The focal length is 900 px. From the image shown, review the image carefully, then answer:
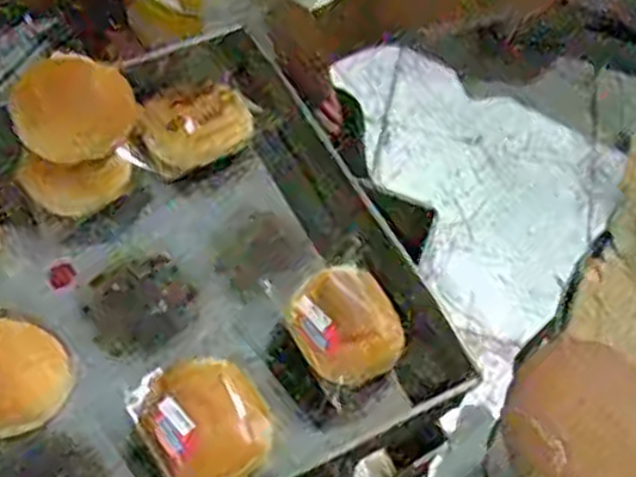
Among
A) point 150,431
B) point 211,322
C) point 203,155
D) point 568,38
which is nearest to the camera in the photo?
point 150,431

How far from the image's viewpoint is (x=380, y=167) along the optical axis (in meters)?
1.294

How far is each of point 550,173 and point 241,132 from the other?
1.986 feet

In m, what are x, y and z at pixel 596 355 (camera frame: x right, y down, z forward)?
(0.176, 0.074, 0.569)

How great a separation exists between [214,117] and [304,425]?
0.998 ft

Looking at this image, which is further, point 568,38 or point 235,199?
point 568,38

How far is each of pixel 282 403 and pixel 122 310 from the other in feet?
0.518

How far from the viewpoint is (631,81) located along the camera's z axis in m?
1.399

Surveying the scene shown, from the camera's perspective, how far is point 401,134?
131.2 cm

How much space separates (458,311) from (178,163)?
0.483 meters

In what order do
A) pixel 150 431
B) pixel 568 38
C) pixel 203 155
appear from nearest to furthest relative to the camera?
pixel 150 431 → pixel 203 155 → pixel 568 38

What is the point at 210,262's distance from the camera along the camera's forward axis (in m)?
0.787

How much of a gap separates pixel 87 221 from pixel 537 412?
1.418ft

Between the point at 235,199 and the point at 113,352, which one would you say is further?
the point at 235,199

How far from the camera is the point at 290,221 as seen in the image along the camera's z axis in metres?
0.810

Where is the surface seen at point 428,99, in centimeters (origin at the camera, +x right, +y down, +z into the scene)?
(16.8, -21.1, 135.6)

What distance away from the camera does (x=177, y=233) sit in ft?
2.630

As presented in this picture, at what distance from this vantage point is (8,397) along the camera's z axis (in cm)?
70.6

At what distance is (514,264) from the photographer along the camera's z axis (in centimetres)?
120.4

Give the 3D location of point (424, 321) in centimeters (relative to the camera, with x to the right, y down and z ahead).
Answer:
(8.5, 6.6, 72.2)

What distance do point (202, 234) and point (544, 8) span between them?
826 mm

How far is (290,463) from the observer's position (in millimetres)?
670

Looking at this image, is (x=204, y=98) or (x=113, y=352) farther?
(x=204, y=98)
